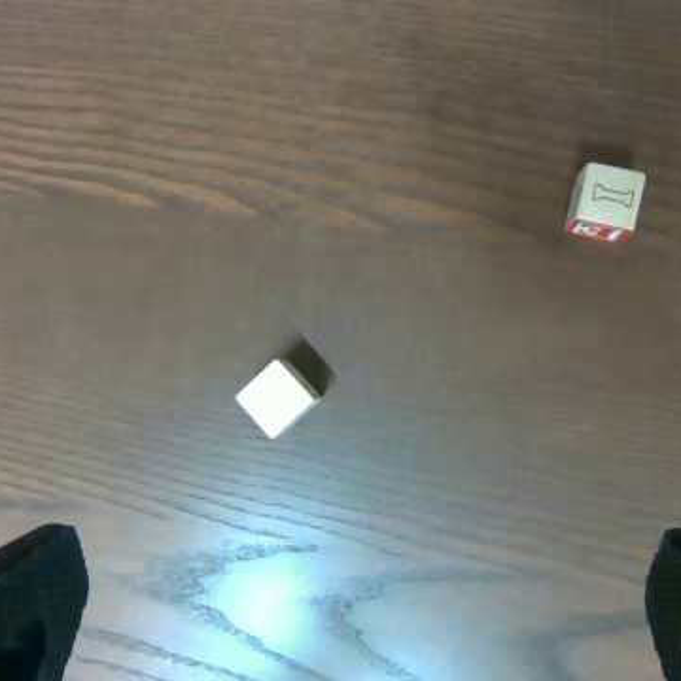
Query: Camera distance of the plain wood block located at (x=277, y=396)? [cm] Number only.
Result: 31.9
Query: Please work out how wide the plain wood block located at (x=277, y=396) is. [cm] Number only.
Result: 3.3
